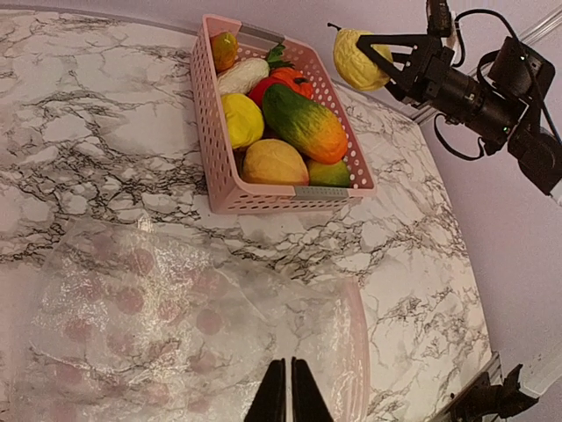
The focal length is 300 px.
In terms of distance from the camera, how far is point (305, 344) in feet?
1.067

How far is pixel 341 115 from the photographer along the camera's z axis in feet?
1.382

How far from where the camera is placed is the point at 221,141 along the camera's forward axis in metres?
0.291

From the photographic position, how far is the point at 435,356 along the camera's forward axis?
446mm

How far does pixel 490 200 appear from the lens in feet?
2.174

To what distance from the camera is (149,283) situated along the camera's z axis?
0.261 metres

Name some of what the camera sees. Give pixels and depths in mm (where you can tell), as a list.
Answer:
- green-orange mango [303,121]: 320 mm
- lemon [241,119]: 315 mm
- pink basket [290,198]

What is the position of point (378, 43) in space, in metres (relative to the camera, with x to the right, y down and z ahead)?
(0.101, -0.191, 0.278)

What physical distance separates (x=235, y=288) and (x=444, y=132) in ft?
2.575

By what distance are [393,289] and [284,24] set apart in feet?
1.712

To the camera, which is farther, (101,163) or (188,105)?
(188,105)

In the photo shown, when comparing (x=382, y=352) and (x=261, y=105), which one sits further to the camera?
(x=382, y=352)

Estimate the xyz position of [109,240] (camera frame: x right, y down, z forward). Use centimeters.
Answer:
(-17.3, 2.3, 25.4)

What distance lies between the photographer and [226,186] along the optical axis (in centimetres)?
28.3

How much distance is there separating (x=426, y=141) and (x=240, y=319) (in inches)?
30.99

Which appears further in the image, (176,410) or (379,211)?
(379,211)

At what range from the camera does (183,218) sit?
30.8cm

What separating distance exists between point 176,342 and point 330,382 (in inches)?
7.51
